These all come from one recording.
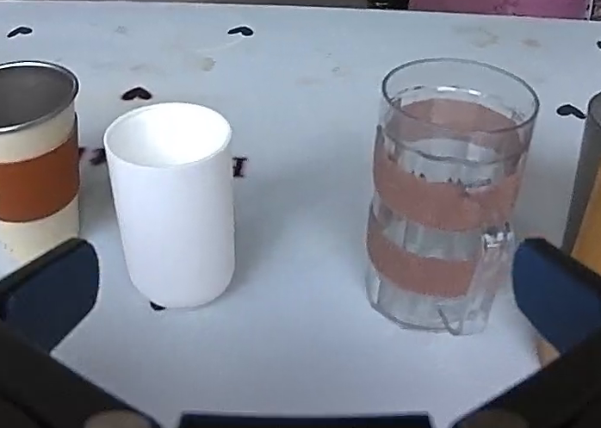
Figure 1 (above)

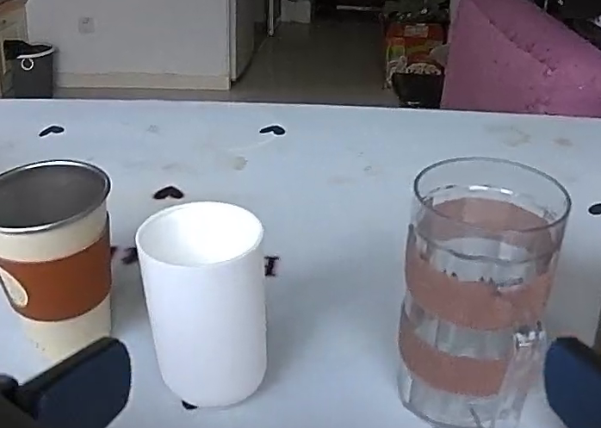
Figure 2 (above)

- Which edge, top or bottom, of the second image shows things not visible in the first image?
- Top
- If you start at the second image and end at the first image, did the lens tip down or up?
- Down
